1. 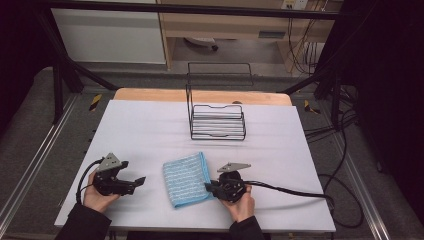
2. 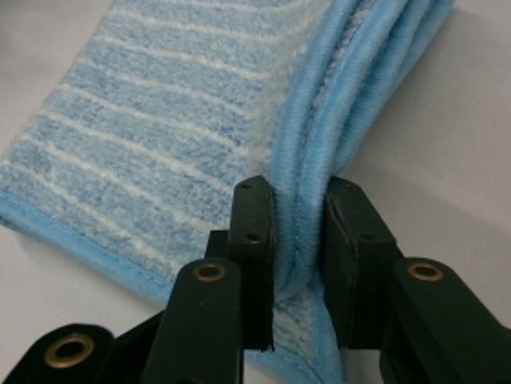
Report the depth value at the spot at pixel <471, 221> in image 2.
Somewhere near 114mm.

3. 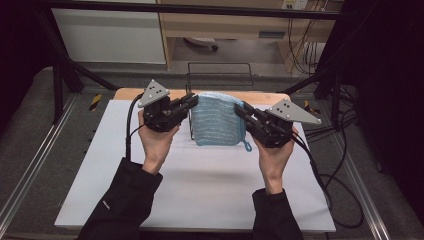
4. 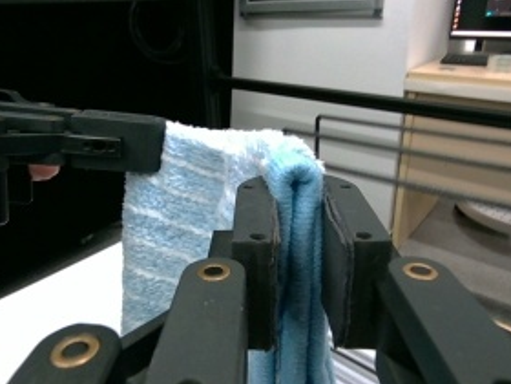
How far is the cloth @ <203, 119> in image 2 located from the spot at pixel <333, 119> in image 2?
Somewhere around 70mm.

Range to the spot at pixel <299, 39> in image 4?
1559mm, roughly.

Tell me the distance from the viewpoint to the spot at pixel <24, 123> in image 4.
Depth: 160mm.

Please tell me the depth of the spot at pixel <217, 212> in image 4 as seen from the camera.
It's roughly 169mm from the lens.

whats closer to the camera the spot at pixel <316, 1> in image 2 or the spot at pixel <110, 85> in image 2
The spot at pixel <316, 1> in image 2 is the nearer one.

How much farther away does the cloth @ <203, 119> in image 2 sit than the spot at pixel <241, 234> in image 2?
76mm more distance.

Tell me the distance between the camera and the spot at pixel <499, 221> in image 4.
The camera is 1660mm from the spot at pixel <499, 221> in image 4.

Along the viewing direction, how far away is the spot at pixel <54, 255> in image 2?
I'd estimate 153mm.

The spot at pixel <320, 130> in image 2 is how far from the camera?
It's about 98mm away.

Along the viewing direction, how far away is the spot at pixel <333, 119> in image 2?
About 98mm from the camera.

